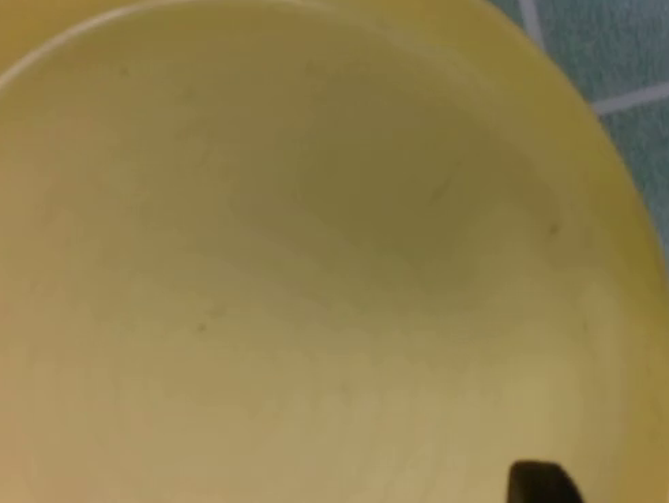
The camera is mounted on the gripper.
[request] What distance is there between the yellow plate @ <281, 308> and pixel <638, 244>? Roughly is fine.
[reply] around 8 centimeters
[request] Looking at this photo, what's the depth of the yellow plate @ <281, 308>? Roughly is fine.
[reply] around 20 centimeters
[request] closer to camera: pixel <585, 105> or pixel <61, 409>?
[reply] pixel <585, 105>
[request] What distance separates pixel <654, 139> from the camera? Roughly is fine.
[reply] around 18 centimeters
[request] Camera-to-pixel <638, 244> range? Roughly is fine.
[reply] around 17 centimeters
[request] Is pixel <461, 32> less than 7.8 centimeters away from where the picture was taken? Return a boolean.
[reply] false
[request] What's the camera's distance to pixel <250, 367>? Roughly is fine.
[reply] around 20 centimeters
